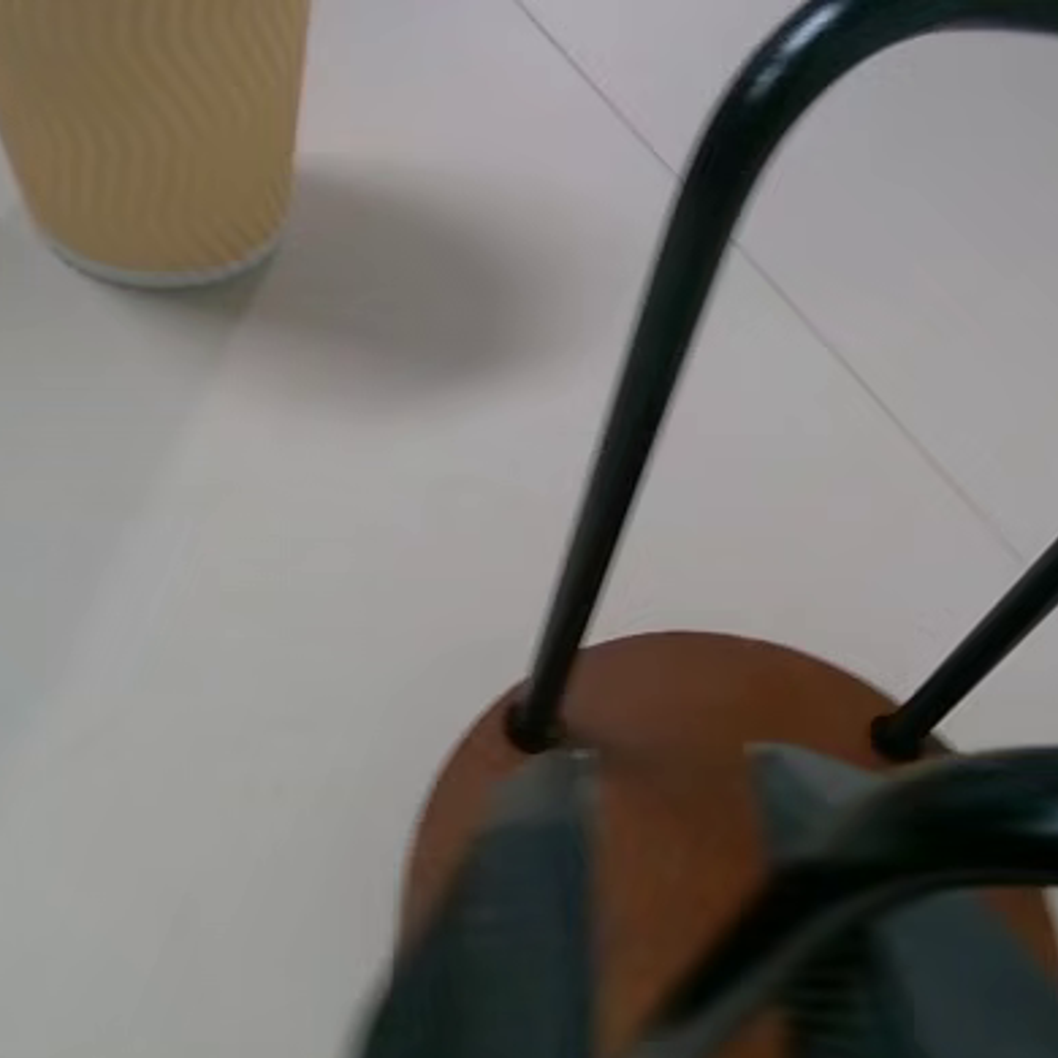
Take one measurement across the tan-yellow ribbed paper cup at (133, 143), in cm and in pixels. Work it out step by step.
Physical size ≈ 5.6 cm
Edges: (4, 143), (294, 143)
Size in the image = 294 - 4 = 290 px
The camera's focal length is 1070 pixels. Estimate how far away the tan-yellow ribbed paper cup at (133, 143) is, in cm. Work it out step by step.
Distance from the camera = focal length × physical size / size in the image = 1070 × 5.6 / 290 = 20.7 cm
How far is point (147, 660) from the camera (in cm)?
17.7
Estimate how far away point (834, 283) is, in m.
0.274
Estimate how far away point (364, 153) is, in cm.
26.0
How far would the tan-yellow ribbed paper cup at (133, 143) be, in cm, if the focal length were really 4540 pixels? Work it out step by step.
Distance from the camera = focal length × physical size / size in the image = 4540 × 5.6 / 290 = 87.7 cm
